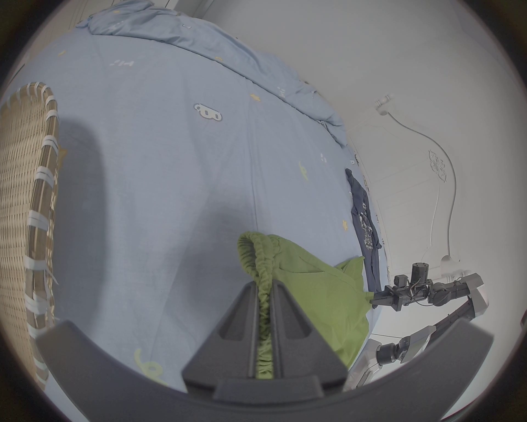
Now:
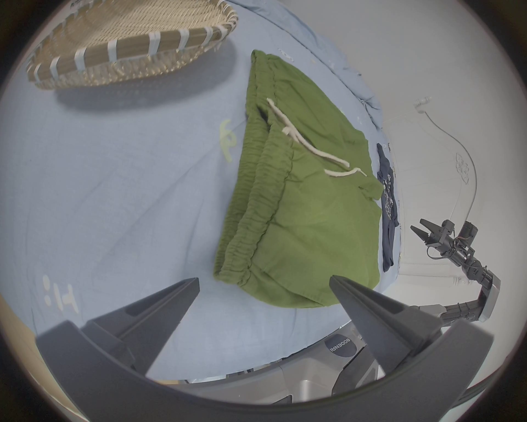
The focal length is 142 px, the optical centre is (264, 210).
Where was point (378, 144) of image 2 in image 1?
[347, 170]
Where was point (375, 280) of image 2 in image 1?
[364, 334]
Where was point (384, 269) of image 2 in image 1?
[374, 306]
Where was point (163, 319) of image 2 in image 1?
on the gripper
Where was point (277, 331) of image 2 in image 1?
out of view
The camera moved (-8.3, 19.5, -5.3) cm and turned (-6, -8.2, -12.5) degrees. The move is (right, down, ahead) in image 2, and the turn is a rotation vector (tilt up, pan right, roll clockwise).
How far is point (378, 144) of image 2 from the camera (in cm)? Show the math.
Same point in image 1: (347, 170)
Lens distortion: too large to triangulate
Estimated depth ~ 58.2 cm
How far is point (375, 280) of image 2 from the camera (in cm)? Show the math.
Same point in image 1: (364, 334)
Lens distortion: too large to triangulate
Estimated depth ~ 34.3 cm
